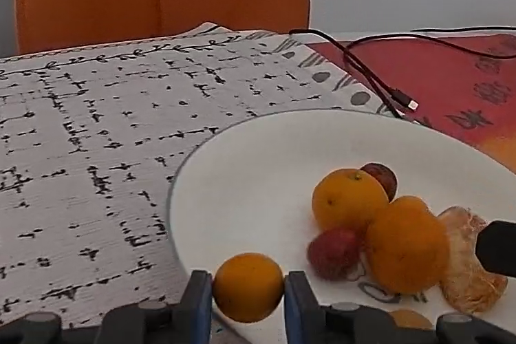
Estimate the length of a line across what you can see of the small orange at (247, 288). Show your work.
Physical size ≈ 2.1 cm
Edge pixels: (247, 253), (247, 323)
Size in the image = 323 - 253 = 70 px
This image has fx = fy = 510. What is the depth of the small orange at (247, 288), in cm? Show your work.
Depth = focal length * physical size / size in the image = 510 * 2.1 / 70 = 15.3 cm
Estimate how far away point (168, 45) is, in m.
0.474
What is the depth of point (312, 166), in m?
0.294
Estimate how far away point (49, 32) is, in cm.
58.1
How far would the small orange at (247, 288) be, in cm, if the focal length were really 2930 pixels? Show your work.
Depth = focal length * physical size / size in the image = 2930 * 2.1 / 70 = 87.9 cm
